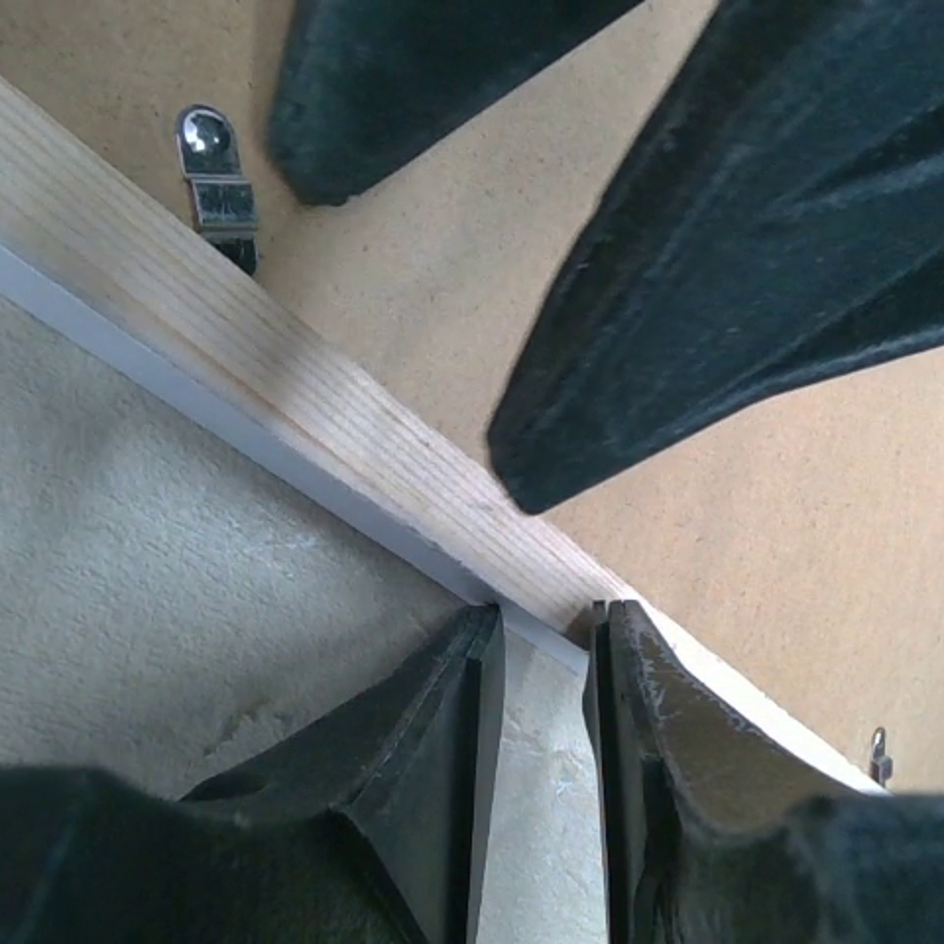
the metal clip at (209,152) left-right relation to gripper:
Left
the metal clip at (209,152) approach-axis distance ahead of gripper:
0.024 m
